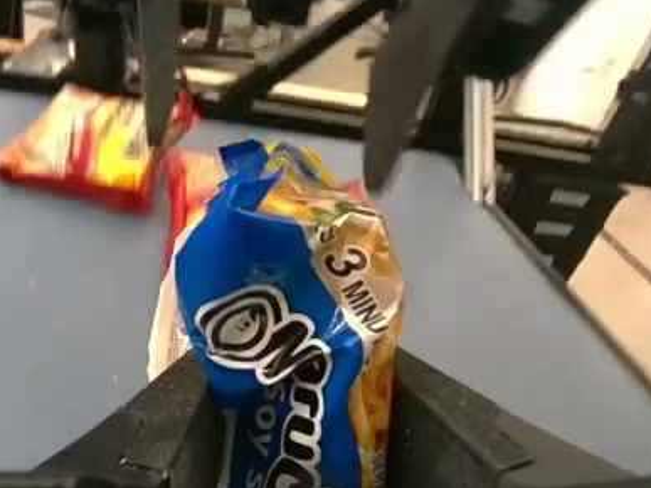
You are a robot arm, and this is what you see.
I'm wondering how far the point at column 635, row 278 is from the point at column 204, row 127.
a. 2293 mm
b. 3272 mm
a.
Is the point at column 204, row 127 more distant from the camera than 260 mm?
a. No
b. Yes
b.
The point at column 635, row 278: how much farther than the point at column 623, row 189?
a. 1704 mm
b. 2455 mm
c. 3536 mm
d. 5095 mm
a.
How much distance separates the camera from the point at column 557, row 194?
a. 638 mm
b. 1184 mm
a.
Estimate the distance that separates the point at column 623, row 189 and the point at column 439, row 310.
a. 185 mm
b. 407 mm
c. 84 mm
b.
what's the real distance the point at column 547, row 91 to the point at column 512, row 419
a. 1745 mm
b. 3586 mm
b.
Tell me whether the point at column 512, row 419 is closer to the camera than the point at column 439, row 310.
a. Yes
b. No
a.
